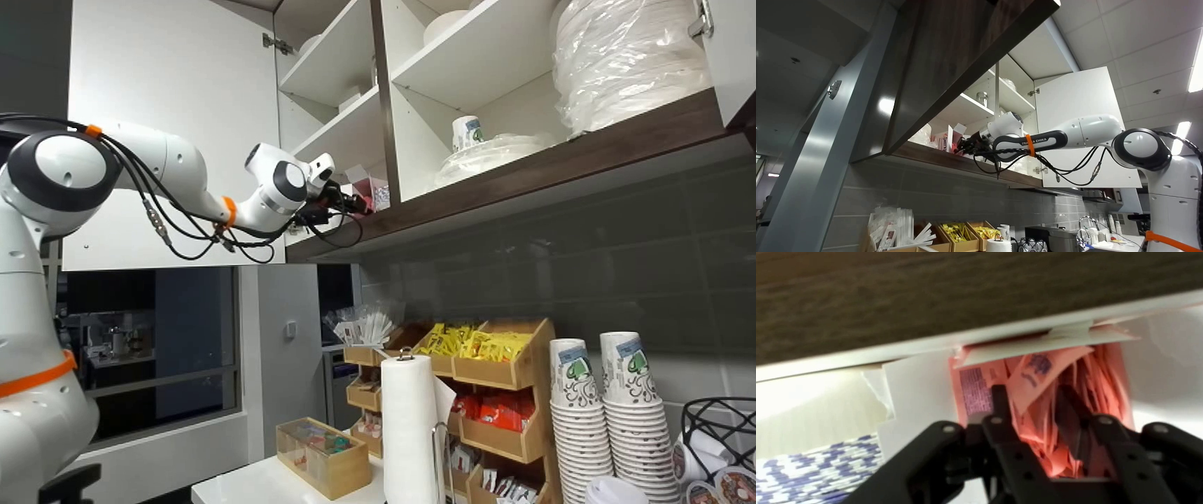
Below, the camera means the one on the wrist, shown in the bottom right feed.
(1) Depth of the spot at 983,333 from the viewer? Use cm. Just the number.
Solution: 9.2
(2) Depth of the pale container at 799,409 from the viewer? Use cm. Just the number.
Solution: 14.5
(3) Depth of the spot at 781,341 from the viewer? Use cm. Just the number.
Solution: 7.9
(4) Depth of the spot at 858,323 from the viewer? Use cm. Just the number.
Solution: 7.9
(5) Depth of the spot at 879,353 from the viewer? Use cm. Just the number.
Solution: 9.8
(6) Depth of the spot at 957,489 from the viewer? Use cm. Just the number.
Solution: 12.2
